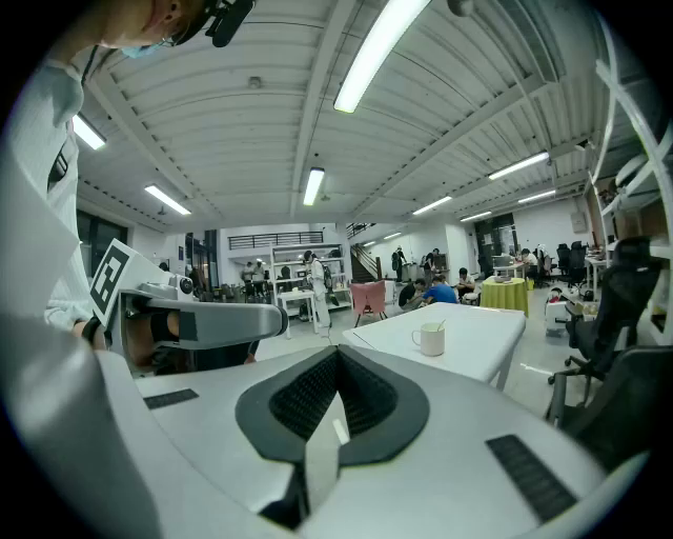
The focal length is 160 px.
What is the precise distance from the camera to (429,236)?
16.526 feet

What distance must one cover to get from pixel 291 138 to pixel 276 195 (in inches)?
66.68

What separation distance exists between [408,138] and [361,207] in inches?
101.49

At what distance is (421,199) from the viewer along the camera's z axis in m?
4.278

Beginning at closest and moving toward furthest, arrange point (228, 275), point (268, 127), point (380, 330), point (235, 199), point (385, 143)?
point (380, 330) → point (268, 127) → point (385, 143) → point (235, 199) → point (228, 275)

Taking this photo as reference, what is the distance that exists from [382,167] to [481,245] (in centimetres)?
493.0

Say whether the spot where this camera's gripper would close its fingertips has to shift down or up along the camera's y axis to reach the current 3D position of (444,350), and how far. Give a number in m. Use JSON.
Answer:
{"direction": "down", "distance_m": 0.236}

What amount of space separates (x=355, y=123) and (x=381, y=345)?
2460 mm

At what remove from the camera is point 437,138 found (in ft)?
5.987

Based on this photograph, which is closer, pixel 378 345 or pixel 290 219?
pixel 378 345

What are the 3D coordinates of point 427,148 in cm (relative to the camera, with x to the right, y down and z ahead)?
(148.7, -198.9, 207.7)

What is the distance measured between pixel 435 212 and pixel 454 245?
53.65 inches

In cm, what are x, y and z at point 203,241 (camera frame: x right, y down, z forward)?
(-554.7, -109.0, 533.9)

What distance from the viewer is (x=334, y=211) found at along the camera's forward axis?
4.744m

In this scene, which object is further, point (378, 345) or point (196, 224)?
point (196, 224)

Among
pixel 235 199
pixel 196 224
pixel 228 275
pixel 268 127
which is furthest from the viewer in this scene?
pixel 228 275

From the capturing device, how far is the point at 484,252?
4.556m

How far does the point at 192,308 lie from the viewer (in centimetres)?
8.3

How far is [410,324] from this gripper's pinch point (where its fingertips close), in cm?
83.4

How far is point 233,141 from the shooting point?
157.5 centimetres

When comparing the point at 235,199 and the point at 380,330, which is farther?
the point at 235,199

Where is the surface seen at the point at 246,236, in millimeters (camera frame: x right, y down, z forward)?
(-3249, -1125, 5116)

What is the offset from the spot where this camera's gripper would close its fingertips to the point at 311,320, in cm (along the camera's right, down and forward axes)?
(-61.4, 117.4, 347.5)

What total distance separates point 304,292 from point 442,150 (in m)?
3.498

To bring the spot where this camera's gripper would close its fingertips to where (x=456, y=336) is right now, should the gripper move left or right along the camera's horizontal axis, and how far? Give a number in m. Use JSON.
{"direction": "right", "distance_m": 0.518}

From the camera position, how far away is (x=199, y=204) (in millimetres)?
2623

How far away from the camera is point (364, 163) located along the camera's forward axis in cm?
258.5
